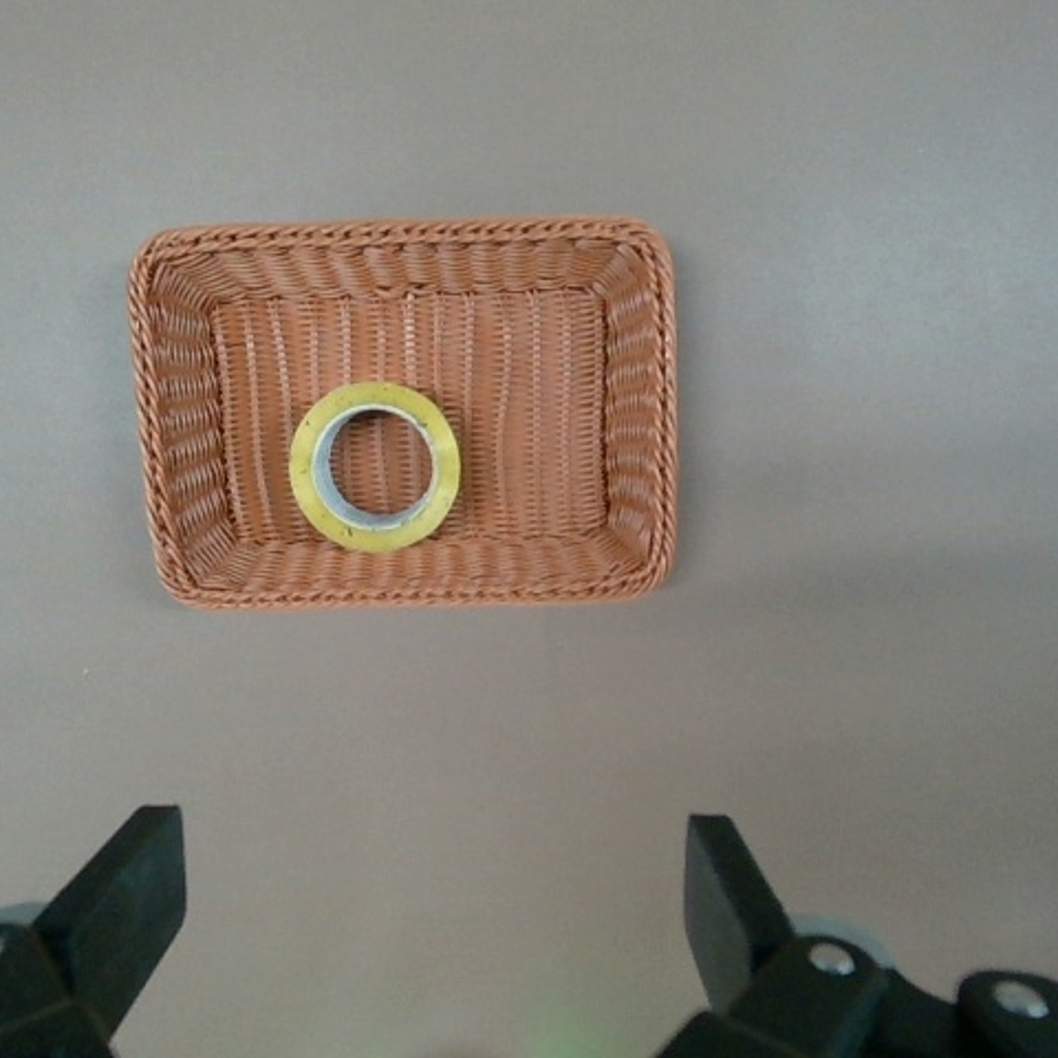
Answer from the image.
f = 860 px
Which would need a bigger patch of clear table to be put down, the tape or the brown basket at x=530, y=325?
The brown basket

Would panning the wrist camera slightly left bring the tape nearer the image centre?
Yes

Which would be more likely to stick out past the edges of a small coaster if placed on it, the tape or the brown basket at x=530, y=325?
The brown basket

